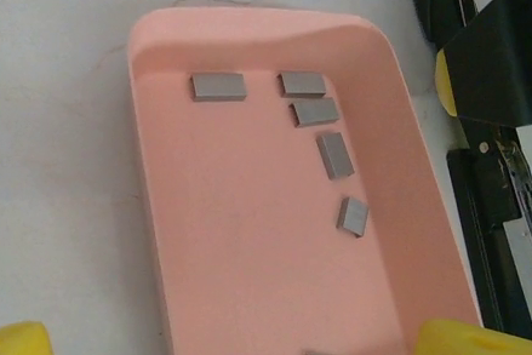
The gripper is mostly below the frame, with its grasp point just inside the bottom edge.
Is the staples positioned to the left or right of the gripper in this frame? Answer in a sentence.
Answer: I'm going with right.
Along the approach direction, how far is the staples past the fingertips? Roughly is fine. Tell me briefly.
Answer: 17 cm from the fingertips.
